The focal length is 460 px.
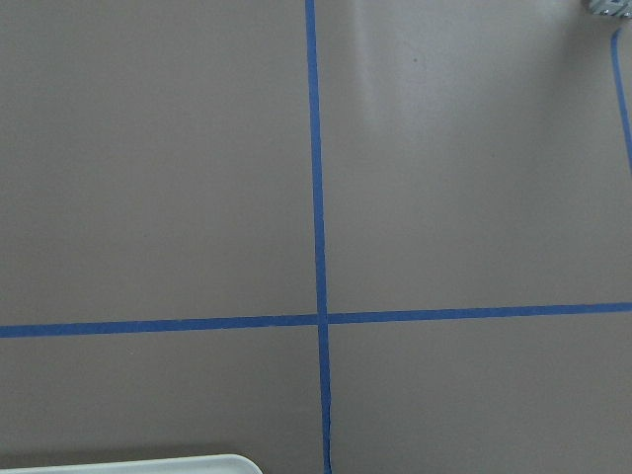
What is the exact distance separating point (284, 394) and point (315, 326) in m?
0.07

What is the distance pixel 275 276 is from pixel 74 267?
17.9 centimetres

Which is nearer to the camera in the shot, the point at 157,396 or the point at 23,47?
the point at 157,396

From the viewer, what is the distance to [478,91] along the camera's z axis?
1.741ft

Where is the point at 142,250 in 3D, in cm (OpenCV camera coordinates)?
(-16.0, 1.0, 42.3)

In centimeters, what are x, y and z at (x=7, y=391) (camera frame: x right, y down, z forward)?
(-25.7, 12.6, 38.0)

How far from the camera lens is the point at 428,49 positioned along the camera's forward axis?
0.53m

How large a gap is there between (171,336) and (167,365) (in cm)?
2.6

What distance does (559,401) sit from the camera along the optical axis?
1.576 feet

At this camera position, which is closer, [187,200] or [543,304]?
[187,200]

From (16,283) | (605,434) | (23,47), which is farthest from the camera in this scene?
(605,434)

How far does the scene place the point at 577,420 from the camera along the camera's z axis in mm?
480

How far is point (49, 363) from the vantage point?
0.39 meters

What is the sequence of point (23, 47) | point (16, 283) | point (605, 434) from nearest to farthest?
point (16, 283) → point (23, 47) → point (605, 434)

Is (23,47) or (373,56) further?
(373,56)

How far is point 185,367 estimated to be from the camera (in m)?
0.41

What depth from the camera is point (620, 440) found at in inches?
19.15

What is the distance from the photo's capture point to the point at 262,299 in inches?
17.21

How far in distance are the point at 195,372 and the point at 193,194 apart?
16.6 centimetres

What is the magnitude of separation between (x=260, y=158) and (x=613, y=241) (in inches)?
16.39

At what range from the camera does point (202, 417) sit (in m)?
0.41

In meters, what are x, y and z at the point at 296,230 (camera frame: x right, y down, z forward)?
(-0.020, -0.009, 0.456)

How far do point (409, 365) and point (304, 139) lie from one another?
0.25 metres
